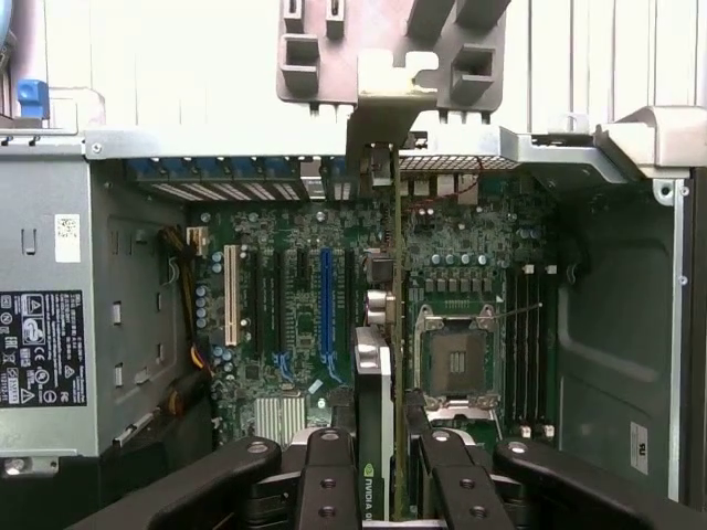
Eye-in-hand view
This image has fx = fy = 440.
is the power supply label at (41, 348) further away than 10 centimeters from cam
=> Yes.
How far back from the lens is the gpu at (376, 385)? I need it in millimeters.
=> I'd estimate 131 millimeters.
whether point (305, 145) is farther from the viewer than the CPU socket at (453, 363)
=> No.
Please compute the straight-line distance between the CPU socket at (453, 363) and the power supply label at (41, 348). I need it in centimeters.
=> Around 30.1 centimeters, point to point.
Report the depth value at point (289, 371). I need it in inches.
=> Estimated at 15.0 inches.
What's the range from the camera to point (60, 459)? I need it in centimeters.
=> Roughly 23.6 centimeters.
